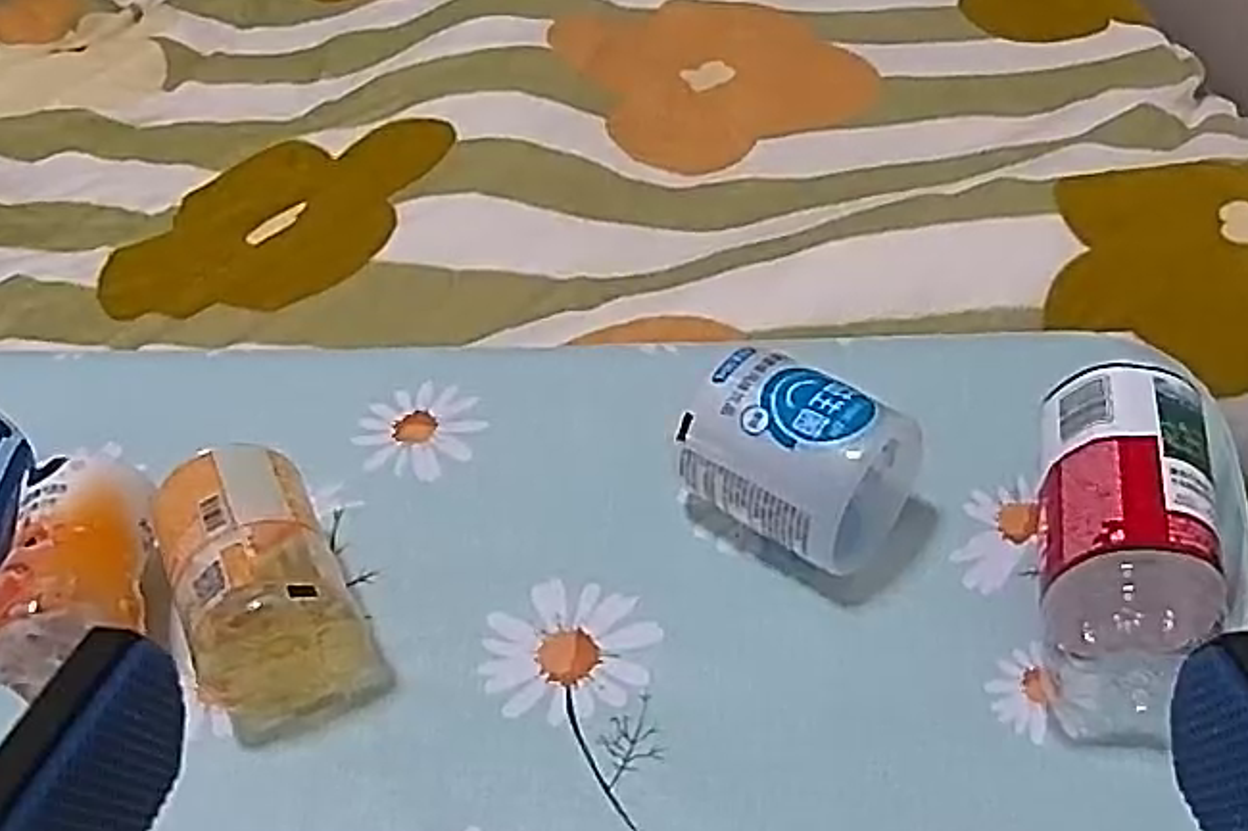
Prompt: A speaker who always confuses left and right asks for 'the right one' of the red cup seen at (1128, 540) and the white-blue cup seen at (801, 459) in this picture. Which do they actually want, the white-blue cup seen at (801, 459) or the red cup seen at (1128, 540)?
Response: The white-blue cup.

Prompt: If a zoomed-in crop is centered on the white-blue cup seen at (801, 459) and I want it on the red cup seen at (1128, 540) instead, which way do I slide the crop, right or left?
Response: Right.

